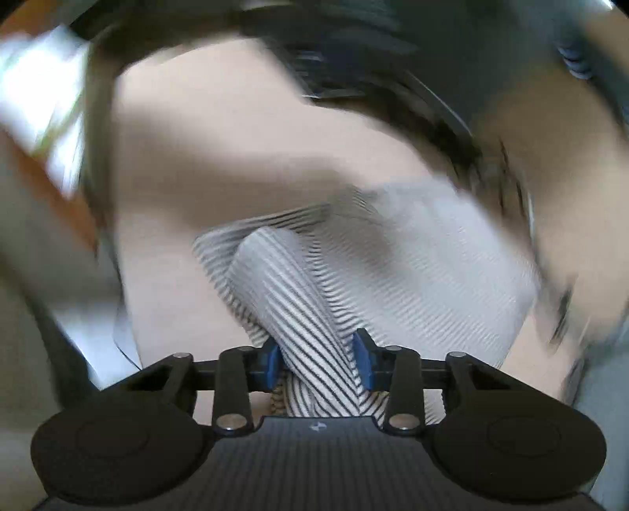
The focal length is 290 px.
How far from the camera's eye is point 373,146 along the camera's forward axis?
369 millimetres

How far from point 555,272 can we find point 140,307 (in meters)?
0.56

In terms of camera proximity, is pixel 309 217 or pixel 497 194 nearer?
pixel 309 217

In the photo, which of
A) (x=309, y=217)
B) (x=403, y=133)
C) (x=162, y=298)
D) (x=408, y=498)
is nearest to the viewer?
(x=408, y=498)

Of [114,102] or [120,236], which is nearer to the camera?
[120,236]

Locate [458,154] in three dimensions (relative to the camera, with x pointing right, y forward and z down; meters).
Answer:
(0.227, 0.425, -0.192)

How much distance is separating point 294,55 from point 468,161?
1.090 ft

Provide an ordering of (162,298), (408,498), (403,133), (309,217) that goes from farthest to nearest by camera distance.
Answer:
(403,133) > (309,217) > (162,298) > (408,498)

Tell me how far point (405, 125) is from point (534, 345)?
39.8cm

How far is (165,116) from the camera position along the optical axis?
9.85 inches

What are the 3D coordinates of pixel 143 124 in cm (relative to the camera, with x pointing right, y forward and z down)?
(-18.0, 23.3, -14.8)

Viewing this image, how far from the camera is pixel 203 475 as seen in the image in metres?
0.04

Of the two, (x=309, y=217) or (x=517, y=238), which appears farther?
(x=517, y=238)

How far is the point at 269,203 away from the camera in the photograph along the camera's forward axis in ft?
0.81

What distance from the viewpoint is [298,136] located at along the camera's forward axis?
1.035ft

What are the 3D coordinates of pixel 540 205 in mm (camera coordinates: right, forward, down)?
(363, 385, -108)

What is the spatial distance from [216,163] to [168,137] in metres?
0.06

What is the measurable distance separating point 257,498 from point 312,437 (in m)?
0.02

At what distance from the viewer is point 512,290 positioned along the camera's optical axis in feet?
0.83

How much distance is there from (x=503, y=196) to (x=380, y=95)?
0.904ft

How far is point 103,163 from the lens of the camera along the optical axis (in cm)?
19.8

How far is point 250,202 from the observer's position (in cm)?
24.0

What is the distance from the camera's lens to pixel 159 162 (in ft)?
0.73
